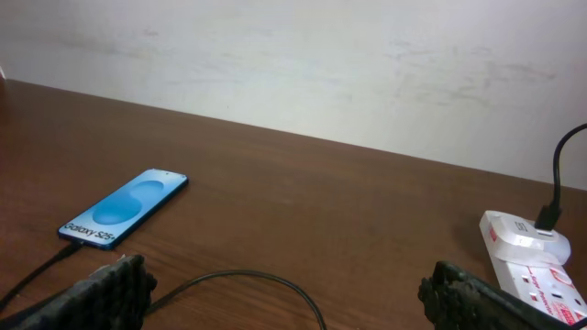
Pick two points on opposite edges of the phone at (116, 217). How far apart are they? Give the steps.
Physical span ≈ 15.9 cm
Edge pixels: (80, 241), (182, 174)
Span in pixels = √((182 - 80)² + (241 - 174)²) = 122 px
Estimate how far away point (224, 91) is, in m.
0.67
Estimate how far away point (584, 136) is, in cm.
50.3
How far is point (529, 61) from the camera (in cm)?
48.0
